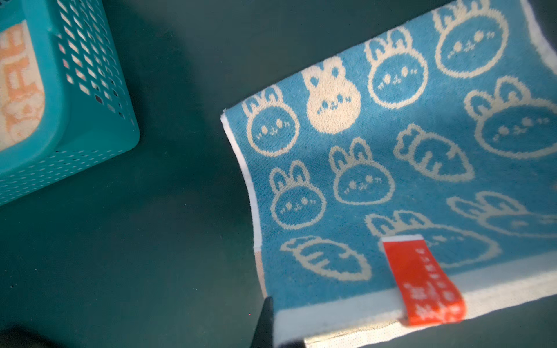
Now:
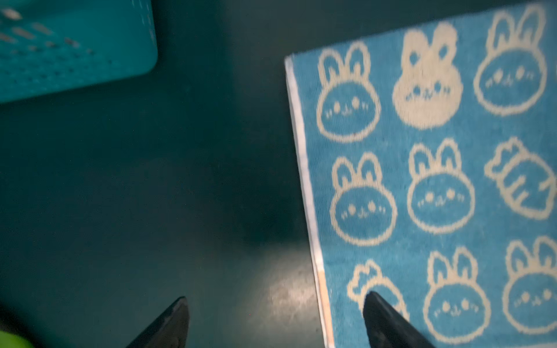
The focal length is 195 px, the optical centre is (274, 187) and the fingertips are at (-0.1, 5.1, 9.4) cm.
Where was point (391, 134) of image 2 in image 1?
[311, 142]
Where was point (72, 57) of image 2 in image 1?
[80, 156]
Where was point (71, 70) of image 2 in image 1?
[79, 162]
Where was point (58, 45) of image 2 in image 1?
[69, 154]
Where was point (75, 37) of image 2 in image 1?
[81, 147]
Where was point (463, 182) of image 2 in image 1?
[377, 168]
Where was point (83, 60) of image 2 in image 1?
[87, 155]
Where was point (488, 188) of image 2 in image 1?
[402, 167]
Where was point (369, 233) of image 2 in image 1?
[304, 219]
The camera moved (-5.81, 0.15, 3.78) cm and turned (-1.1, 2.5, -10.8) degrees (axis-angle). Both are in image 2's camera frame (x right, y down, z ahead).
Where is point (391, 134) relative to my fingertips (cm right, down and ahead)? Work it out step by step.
Same point in image 1: (311, 142)
Lens distortion: small
With the camera's turn undone = (311, 142) rotated by (1.1, -2.5, 10.8) degrees = (311, 145)
Parallax in x = 311 - 391 = -80 px
Pixels from centre = 311 - 274 = 37 px
Depth = (focal length × move right - pixels from centre × move ahead) / parallax = (195 × (-5.81) - 37 × 3.78) / (-80) = (-1132.95 - 139.86) / (-80) = -1272.81 / (-80) = 15.9 cm
Right of the camera ≈ 9.6 cm
Down from the camera ≈ -4.1 cm
Offset = (right, down, depth) - fingertips = (9.6, -4.1, 15.9) - (-0.1, 5.1, 9.4) = (9.7, -9.2, 6.5) cm
Between the fingers? no
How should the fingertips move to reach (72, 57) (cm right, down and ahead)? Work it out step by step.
Same point in image 1: (80, 156)
Lens distortion: small, but non-square pixels can throw off triangulation
Depth ≈ 12.7 cm
Right of the camera ≈ -13.1 cm
Down from the camera ≈ -8.0 cm
Offset = (right, down, depth) - fingertips = (-13.1, -8.0, 12.7) - (-0.1, 5.1, 9.4) = (-13.0, -13.1, 3.3) cm
Between the fingers? no
